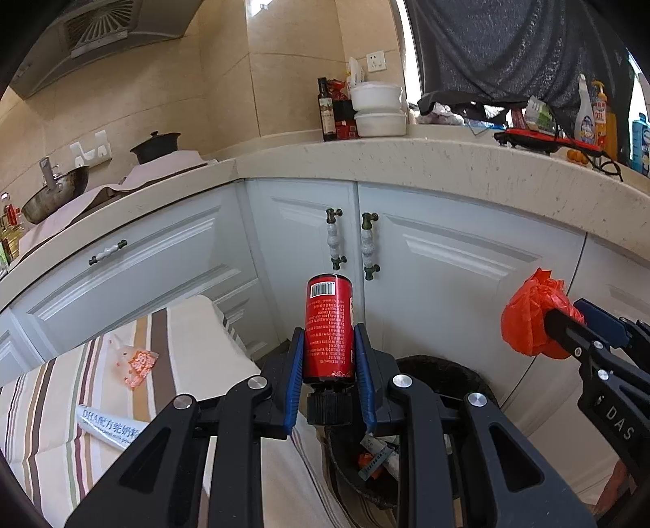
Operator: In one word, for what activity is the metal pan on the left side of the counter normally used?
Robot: Cooking
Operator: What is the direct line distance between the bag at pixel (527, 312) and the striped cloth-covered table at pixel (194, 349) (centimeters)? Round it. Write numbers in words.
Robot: thirty-one centimetres
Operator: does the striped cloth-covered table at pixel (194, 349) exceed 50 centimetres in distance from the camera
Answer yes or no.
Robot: no
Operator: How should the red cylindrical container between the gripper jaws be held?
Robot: It should be held upright with a firm but moderate grip, so that it neither slips nor becomes dented.
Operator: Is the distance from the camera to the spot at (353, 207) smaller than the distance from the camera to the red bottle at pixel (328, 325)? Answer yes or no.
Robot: no
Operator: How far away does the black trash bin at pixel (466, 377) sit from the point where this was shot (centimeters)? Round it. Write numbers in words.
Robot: thirty-five centimetres
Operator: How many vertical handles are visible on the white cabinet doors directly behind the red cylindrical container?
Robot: Two handles
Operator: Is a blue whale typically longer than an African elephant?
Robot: Yes, a blue whale is typically several times longer than an African elephant.
